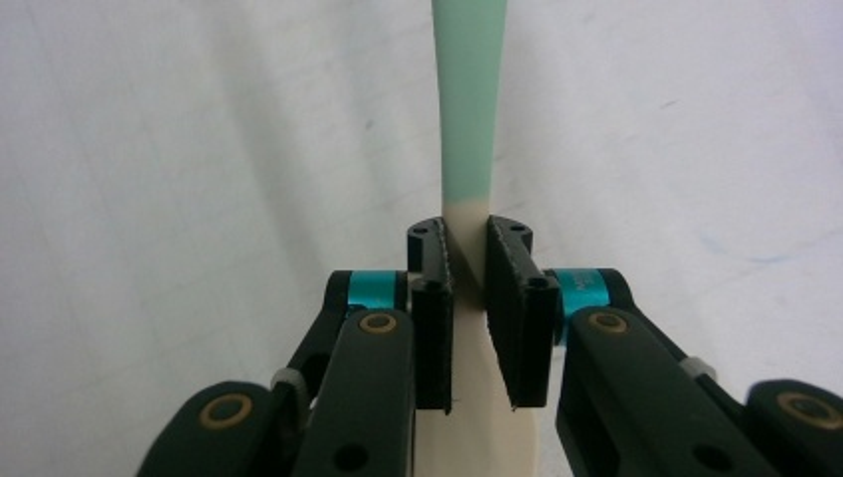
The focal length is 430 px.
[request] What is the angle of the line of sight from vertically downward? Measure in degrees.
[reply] 4 degrees
